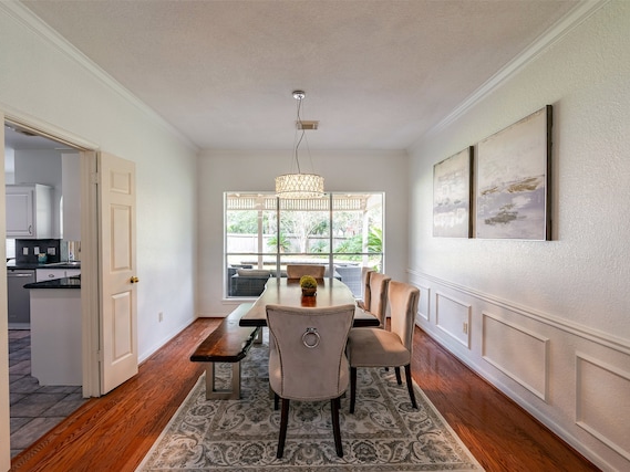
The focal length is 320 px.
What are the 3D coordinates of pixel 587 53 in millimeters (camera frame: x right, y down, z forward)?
(1586, -1068, 1957)

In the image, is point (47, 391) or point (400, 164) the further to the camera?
point (400, 164)

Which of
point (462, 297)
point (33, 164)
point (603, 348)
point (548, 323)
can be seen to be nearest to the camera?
point (603, 348)

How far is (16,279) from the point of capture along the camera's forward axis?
4.21 m

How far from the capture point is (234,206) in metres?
5.08

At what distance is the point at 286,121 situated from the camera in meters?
3.66

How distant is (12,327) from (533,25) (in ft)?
20.8

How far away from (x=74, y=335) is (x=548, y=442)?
3588 millimetres

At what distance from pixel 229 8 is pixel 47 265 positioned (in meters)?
4.30

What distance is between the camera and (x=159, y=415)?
233 centimetres

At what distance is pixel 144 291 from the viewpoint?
331 cm

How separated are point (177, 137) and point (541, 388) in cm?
445

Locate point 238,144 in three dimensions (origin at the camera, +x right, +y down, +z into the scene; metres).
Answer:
(-1.11, -1.33, 4.62)

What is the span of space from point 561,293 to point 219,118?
11.3ft

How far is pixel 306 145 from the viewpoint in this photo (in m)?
4.69

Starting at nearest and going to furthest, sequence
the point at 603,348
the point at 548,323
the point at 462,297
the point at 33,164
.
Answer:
the point at 603,348
the point at 548,323
the point at 462,297
the point at 33,164

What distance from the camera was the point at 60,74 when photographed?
2.17 metres

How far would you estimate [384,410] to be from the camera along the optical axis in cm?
243

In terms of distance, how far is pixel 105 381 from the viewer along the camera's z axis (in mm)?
2559

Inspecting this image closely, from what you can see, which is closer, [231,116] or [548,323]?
[548,323]

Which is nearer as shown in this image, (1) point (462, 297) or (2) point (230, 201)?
(1) point (462, 297)

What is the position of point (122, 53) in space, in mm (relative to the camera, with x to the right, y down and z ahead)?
(-1388, -1312, 2266)

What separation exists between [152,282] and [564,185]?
373 centimetres
